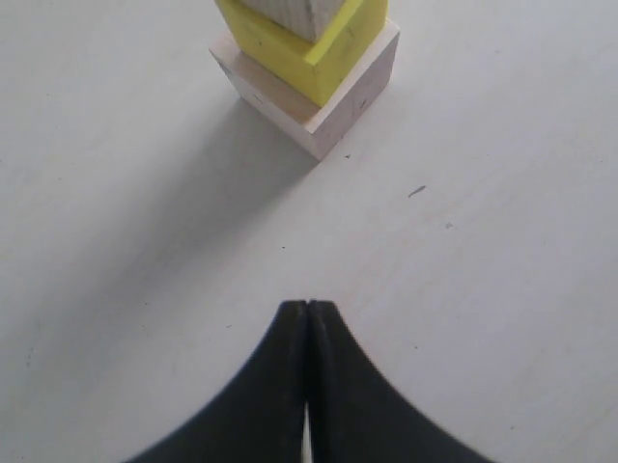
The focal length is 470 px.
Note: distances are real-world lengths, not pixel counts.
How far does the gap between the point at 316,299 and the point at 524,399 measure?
0.499 ft

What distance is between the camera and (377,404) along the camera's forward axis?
0.073 meters

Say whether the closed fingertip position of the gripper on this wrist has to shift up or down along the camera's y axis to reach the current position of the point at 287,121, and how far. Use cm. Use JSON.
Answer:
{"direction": "up", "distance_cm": 8.8}

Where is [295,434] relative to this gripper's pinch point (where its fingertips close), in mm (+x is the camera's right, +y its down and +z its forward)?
(-3, -1, -53)

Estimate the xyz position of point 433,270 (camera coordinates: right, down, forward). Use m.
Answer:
(0.088, 0.042, 0.332)

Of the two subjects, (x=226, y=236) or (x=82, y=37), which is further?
(x=82, y=37)

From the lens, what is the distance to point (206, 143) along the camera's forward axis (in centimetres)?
35.9

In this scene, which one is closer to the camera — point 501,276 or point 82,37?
point 501,276

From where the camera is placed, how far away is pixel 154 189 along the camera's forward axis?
0.359 metres

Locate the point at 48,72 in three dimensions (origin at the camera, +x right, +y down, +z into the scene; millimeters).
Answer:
(-204, -108, 378)

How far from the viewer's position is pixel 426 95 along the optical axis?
13.64 inches

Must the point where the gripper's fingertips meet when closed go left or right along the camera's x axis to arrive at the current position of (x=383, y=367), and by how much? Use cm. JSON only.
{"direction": "right", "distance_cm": 5.1}

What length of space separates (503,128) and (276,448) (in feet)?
1.066

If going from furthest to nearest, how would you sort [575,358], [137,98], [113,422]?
[137,98] > [113,422] > [575,358]

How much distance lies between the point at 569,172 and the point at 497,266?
0.082 m

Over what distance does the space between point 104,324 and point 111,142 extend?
0.449ft

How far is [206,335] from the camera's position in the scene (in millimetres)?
343

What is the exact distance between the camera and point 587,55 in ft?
1.112

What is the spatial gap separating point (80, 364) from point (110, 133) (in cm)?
17.2

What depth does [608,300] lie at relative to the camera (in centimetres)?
31.9

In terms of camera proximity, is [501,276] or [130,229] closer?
[501,276]

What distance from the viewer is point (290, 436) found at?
0.064 m

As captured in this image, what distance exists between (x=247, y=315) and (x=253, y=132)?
0.135 meters

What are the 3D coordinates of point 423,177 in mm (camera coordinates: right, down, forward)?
(83, -23, 340)

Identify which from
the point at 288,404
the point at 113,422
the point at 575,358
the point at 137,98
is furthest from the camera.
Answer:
the point at 137,98

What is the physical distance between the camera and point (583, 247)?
1.065 feet

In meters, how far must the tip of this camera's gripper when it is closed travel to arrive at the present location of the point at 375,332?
0.223
